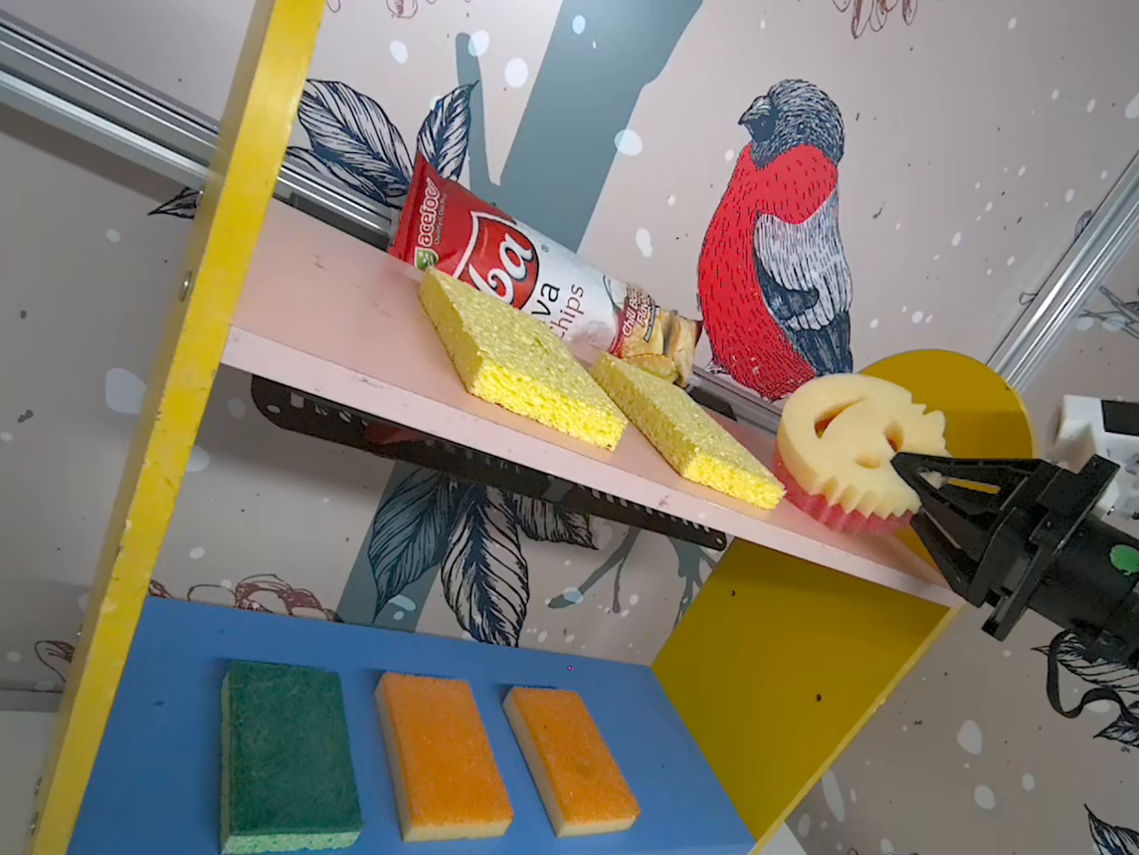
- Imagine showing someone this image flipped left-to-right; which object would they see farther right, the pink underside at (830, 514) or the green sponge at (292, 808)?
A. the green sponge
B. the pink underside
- A.
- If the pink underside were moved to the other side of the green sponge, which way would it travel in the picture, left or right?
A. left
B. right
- A.
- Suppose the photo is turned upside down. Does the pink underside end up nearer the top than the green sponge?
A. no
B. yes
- A.
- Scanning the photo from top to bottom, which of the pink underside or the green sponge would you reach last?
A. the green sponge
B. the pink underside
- A.
